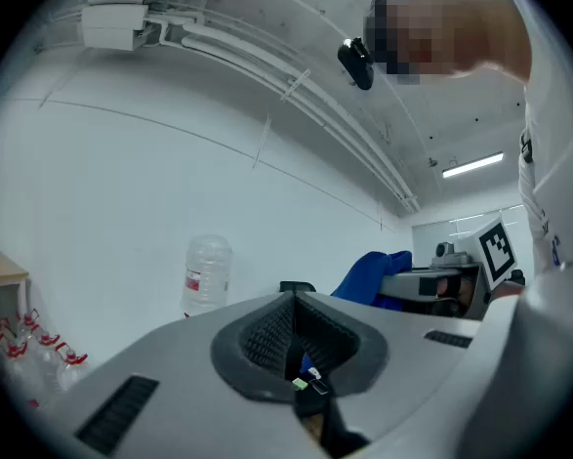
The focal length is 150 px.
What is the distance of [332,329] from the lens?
2.77 inches

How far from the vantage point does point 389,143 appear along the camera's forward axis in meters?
1.861

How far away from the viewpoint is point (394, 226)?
3.063 m

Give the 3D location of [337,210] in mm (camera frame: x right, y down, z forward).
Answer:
(628, -233, 1748)

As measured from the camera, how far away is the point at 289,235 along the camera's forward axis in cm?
129.6

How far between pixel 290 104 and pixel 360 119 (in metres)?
1.123

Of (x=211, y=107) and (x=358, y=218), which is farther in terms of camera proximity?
(x=358, y=218)

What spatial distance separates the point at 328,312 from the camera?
0.254 ft

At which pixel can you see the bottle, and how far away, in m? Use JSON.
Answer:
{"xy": [207, 271], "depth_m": 0.676}

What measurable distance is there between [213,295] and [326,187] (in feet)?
5.129

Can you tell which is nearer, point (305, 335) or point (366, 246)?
point (305, 335)

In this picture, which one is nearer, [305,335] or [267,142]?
[305,335]

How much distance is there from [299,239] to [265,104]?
1526 mm

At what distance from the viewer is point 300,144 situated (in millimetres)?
1535

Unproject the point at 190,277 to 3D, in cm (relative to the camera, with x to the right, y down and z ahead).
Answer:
(-48.2, 24.9, 66.0)

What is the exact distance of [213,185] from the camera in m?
0.975

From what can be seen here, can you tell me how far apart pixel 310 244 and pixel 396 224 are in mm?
3098

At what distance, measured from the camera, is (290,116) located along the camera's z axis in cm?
151.5
